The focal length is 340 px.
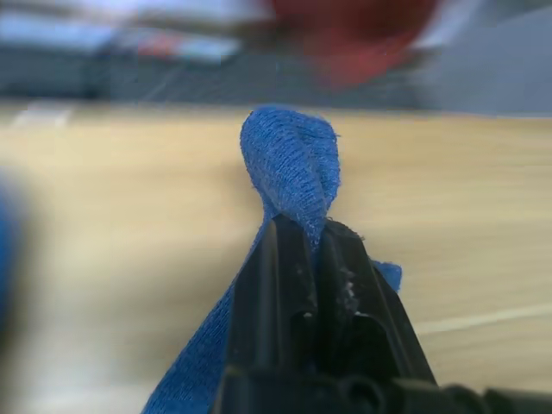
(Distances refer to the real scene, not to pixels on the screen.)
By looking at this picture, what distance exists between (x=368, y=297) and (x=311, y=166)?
40 millimetres

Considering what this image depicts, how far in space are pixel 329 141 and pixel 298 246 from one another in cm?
4.5

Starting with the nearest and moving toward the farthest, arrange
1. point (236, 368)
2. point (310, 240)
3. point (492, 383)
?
point (236, 368), point (310, 240), point (492, 383)

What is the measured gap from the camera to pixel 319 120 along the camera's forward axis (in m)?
0.106

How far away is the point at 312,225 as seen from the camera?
80mm

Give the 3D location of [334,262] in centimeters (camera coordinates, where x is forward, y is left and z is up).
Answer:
(7.0, -1.2, -1.2)

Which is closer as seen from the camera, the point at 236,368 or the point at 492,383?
the point at 236,368

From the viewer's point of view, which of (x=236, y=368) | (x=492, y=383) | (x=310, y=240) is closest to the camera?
(x=236, y=368)

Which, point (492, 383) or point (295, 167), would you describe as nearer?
point (295, 167)

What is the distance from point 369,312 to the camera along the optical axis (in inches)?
2.42

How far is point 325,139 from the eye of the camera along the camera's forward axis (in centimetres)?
10.4

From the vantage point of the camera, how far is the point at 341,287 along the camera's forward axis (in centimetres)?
6.6

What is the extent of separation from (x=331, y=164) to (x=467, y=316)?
0.105m

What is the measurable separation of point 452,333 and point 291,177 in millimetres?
112

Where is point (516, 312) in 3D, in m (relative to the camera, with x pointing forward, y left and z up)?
(0.152, -0.111, -0.049)

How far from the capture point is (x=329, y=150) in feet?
0.337

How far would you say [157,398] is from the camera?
0.089 metres

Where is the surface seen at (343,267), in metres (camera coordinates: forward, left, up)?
(0.069, -0.014, -0.012)

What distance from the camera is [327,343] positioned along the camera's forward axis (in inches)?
2.53

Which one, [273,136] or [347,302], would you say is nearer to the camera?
[347,302]

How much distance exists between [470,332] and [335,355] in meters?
0.115

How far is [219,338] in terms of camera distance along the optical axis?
0.088 metres
